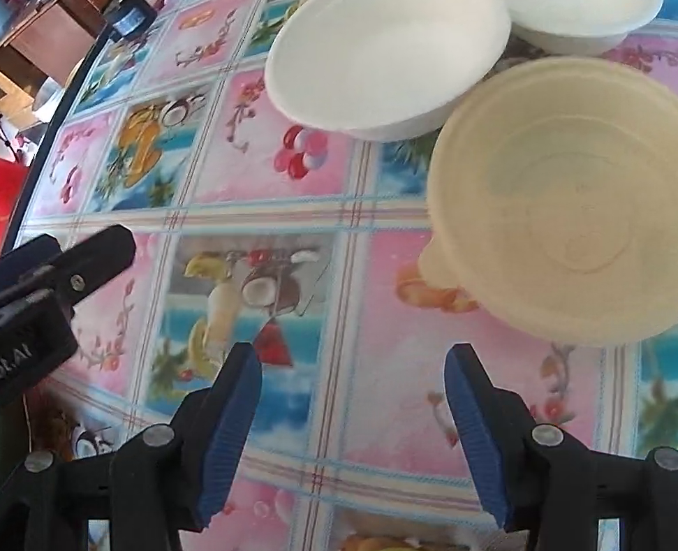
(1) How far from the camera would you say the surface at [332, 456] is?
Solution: 0.21 meters.
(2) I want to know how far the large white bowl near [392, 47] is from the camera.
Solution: 0.27 meters.
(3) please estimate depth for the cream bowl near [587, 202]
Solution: 0.20 meters.
